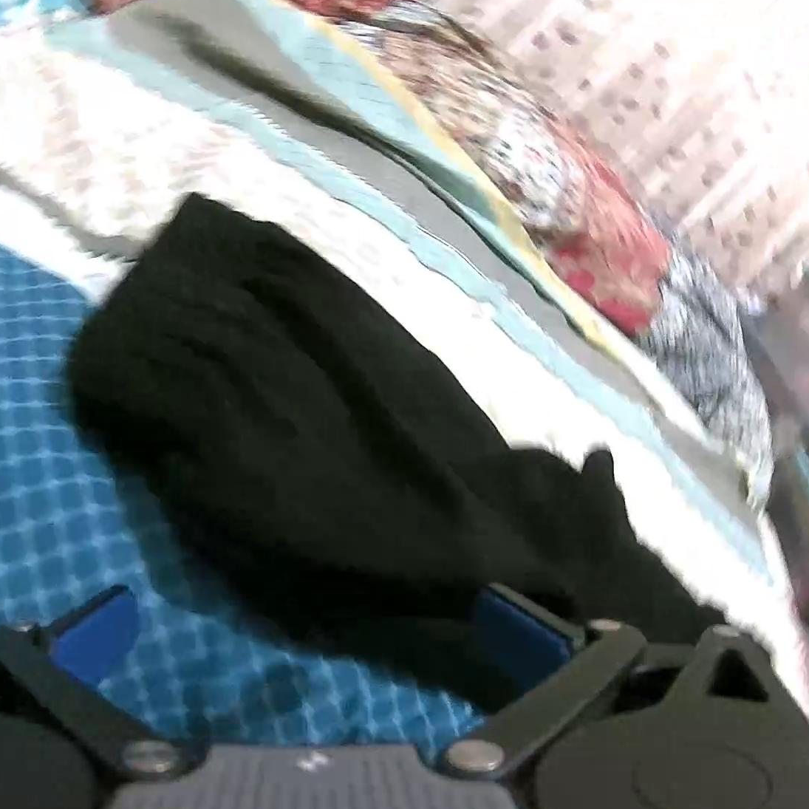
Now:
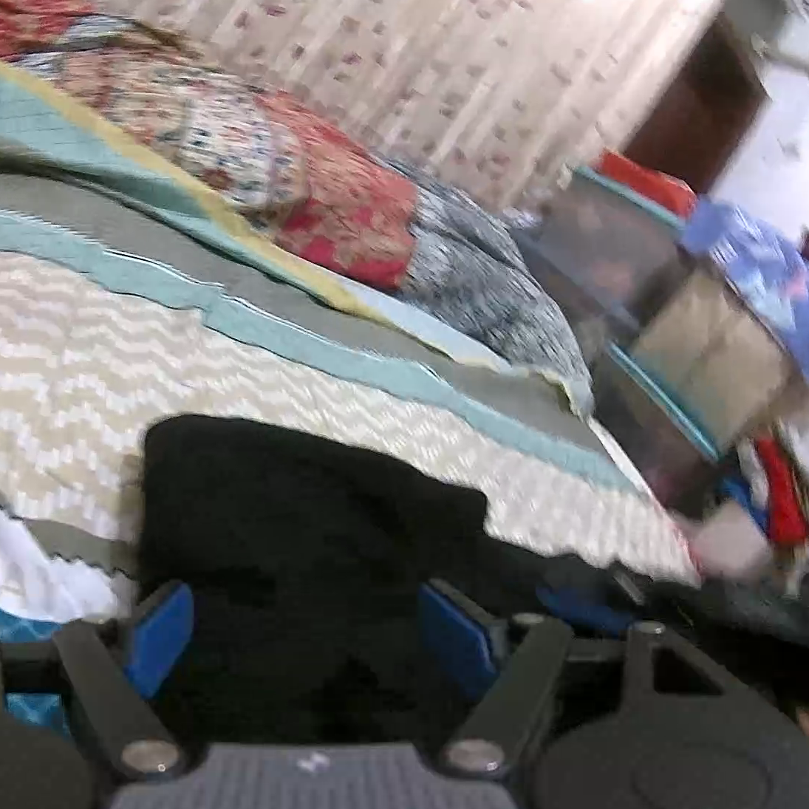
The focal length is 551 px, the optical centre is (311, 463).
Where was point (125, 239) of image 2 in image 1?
[432, 222]
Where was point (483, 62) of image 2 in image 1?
[747, 141]
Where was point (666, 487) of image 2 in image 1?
[804, 601]
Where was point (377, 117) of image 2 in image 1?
[644, 166]
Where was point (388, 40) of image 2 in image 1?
[666, 95]
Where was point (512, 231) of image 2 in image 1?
[740, 312]
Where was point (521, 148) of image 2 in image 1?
[765, 234]
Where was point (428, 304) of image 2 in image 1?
[657, 359]
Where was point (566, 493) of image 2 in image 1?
[725, 565]
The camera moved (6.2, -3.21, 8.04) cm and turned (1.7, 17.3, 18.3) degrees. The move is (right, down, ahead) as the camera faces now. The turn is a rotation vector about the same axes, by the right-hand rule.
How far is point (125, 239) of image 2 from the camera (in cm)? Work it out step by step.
Same point in image 1: (432, 222)
Lens distortion: too large to triangulate
Depth by eye ~ 50.9 cm
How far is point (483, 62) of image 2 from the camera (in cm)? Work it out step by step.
Same point in image 1: (747, 141)
Lens distortion: too large to triangulate
Depth by eye ~ 115.9 cm
